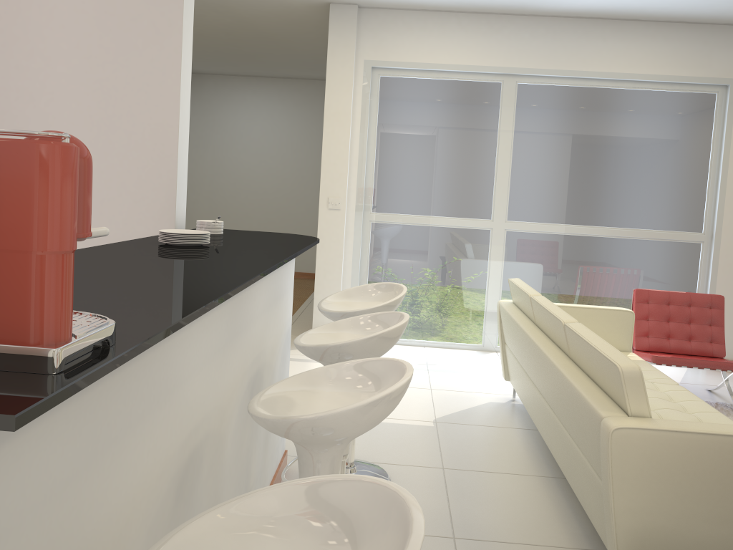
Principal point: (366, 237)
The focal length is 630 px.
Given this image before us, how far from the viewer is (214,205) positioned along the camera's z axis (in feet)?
33.8

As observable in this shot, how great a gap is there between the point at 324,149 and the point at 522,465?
3.44m

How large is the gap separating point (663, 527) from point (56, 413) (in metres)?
2.04

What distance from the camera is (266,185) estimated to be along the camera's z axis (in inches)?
403

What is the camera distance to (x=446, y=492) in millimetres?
3186

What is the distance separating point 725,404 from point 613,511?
3337 millimetres

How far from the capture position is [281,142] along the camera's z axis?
1018 centimetres

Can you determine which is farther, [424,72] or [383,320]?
[424,72]

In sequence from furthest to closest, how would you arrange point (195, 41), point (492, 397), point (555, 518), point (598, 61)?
point (195, 41), point (598, 61), point (492, 397), point (555, 518)

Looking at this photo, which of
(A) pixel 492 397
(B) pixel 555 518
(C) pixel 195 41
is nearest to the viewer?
(B) pixel 555 518

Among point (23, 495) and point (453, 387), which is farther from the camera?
point (453, 387)

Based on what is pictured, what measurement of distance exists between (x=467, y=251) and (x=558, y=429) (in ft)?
10.4

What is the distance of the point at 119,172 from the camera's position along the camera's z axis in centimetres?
326

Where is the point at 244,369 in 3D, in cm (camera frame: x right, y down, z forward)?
(-44, 47, 228)

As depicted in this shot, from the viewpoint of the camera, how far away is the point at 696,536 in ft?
7.10

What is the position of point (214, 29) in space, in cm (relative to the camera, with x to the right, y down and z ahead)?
(-172, -235, 715)

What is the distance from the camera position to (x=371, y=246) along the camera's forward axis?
616 centimetres

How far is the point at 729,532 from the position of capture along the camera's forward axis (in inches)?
84.9

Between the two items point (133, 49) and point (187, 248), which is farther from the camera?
point (133, 49)

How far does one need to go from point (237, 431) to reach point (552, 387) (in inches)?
62.8

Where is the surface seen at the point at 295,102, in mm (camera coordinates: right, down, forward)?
(-1126, -2151, 10119)

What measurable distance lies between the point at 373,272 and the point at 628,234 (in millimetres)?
2454

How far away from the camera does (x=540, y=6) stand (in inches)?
221
